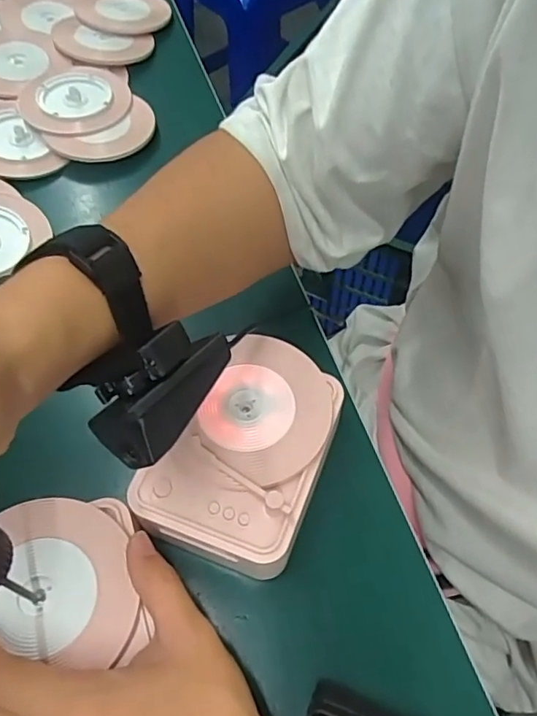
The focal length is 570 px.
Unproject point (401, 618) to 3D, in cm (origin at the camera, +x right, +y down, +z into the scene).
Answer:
(8.3, 16.5, 34.4)

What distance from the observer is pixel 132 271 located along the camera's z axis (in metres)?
0.243

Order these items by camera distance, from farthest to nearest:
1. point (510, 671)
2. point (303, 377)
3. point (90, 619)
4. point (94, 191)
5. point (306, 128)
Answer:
1. point (94, 191)
2. point (510, 671)
3. point (303, 377)
4. point (306, 128)
5. point (90, 619)

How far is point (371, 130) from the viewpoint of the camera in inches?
11.09

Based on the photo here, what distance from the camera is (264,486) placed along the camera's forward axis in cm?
31.6

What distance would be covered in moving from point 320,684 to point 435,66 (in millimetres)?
312

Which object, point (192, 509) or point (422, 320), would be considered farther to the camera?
point (422, 320)

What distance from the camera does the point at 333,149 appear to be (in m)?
0.293

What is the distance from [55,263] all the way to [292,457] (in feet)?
0.555

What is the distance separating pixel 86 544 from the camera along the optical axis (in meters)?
0.297

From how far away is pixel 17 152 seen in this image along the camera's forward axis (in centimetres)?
51.3

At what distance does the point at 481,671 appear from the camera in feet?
1.433

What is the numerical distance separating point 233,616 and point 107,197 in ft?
1.209

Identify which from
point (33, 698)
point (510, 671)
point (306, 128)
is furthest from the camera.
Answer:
point (510, 671)

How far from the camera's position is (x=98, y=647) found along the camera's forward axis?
0.877ft

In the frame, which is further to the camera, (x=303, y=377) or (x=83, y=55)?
(x=83, y=55)

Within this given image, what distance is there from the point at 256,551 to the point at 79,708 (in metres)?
0.115

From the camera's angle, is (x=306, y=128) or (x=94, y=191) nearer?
(x=306, y=128)

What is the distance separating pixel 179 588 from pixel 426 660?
6.43 inches

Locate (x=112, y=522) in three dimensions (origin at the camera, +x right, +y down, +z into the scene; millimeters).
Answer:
(-86, 92, 303)

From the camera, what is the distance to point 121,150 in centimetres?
51.9

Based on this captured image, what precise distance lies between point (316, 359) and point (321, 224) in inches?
3.32

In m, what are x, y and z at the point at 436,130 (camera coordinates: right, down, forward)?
(0.077, -0.102, 0.270)
